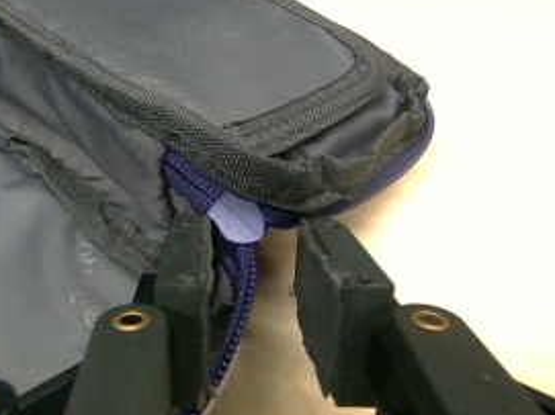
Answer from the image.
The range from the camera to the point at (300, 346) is 0.129m.
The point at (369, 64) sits 0.123m from the camera.
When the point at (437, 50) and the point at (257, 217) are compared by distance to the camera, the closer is the point at (257, 217).
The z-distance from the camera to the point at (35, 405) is 0.059m.
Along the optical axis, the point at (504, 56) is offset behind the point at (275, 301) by 0.056m.
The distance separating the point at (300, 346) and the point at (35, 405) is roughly 0.082m.
